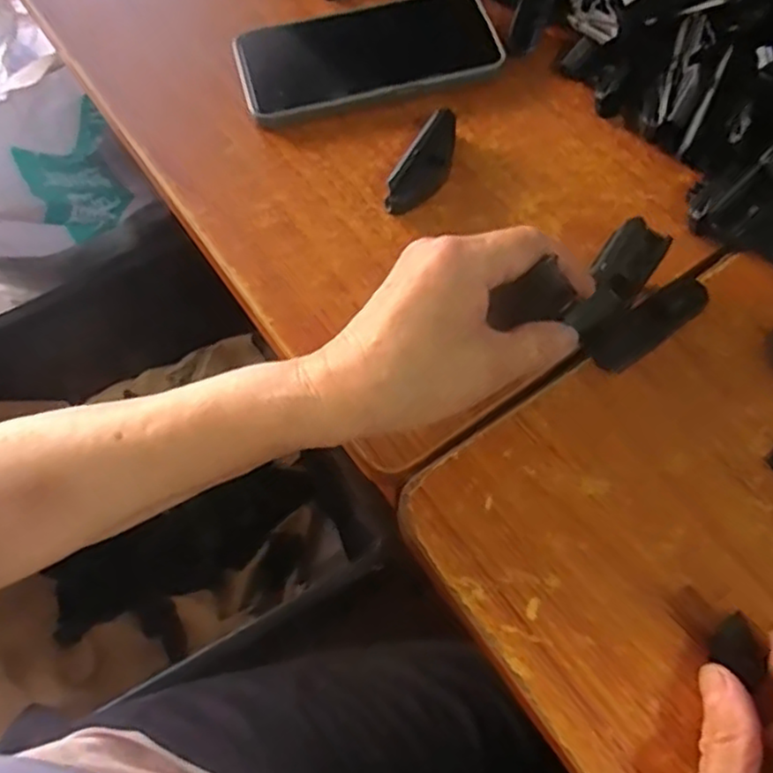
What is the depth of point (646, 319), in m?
0.354
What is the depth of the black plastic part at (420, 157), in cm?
40.1
